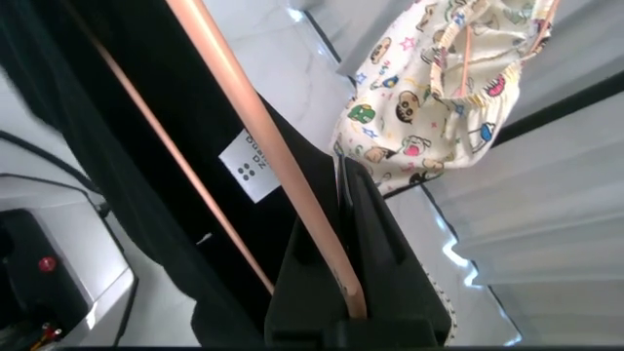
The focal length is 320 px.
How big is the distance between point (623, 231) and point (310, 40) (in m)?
1.445

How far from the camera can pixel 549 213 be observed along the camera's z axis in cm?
115.3

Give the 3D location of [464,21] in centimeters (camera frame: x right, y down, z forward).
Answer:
(20.1, -20.1, 40.5)

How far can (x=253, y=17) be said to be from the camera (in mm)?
1472

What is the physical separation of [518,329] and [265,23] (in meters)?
1.899

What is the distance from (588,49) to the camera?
0.898m

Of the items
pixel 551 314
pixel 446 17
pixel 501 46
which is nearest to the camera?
pixel 501 46

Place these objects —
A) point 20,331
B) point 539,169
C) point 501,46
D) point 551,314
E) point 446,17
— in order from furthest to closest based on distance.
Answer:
point 551,314, point 539,169, point 20,331, point 446,17, point 501,46

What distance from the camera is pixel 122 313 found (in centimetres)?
69.2

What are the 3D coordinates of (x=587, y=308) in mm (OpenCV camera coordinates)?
(1075, 510, 1206)

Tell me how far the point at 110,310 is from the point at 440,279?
130.1 cm

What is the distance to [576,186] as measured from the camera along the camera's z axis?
1053mm

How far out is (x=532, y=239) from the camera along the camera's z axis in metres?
1.239

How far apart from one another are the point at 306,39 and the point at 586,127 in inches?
46.80

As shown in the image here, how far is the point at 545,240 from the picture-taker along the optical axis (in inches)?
47.46

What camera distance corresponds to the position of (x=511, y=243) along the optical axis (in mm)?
1317

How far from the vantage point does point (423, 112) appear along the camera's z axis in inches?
17.84

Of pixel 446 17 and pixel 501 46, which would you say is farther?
pixel 446 17

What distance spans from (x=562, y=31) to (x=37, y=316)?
1.538 metres

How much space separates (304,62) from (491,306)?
1.478 metres

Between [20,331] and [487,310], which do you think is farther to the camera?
[487,310]

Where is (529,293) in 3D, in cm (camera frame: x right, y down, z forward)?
(96.3, 51.2, 136.5)

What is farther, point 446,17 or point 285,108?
point 285,108
